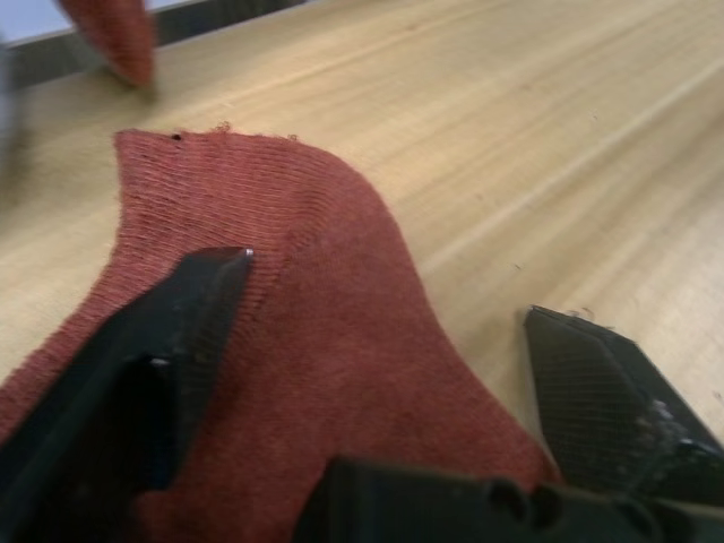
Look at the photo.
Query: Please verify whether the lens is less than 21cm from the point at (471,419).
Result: yes
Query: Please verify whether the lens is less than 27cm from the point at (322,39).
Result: yes
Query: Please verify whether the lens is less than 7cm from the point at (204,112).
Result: no
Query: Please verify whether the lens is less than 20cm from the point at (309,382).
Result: yes
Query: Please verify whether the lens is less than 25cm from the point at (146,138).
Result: yes
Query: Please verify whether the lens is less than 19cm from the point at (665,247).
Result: yes
